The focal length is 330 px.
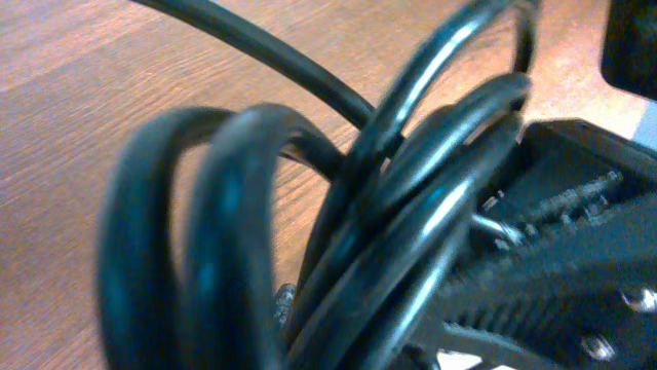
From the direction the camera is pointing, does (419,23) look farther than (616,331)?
Yes

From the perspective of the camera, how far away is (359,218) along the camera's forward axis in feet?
0.251

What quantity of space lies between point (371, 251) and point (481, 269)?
0.108ft

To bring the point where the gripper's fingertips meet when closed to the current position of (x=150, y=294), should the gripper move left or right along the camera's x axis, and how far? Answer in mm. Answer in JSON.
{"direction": "left", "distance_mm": 27}

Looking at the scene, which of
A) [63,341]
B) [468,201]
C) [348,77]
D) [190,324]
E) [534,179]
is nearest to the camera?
[190,324]

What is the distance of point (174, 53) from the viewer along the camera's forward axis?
1.230 ft

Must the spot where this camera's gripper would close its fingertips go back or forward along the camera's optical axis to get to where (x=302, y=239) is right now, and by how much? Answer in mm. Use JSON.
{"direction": "forward", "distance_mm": 240}

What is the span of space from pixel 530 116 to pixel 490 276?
440mm

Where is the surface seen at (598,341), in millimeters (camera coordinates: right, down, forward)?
(79, 46, 97)

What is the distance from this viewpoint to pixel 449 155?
7.7cm

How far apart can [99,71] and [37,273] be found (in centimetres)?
20.9

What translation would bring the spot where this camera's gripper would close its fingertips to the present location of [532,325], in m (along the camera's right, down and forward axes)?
(0.061, 0.008, 0.002)

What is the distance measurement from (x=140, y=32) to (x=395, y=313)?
16.98 inches

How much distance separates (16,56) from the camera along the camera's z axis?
0.341m

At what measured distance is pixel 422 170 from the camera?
0.075 meters

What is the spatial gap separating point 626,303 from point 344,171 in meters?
0.088

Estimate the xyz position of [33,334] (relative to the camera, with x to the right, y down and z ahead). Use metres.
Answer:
(-0.244, 0.123, 0.272)

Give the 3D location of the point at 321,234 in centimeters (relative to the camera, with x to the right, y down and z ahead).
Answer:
(-0.2, 1.3, 8.5)

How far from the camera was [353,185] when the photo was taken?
0.083m

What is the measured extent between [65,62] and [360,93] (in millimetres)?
322

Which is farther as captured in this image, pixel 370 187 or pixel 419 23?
pixel 419 23

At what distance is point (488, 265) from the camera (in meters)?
0.085

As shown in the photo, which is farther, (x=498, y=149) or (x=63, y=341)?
(x=63, y=341)

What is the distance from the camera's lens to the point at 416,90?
83 millimetres

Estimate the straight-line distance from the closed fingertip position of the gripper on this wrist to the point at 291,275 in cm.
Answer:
23.8

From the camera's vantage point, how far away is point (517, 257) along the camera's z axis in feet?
0.275

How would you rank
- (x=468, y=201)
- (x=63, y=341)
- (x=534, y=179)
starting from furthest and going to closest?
(x=63, y=341) > (x=534, y=179) > (x=468, y=201)
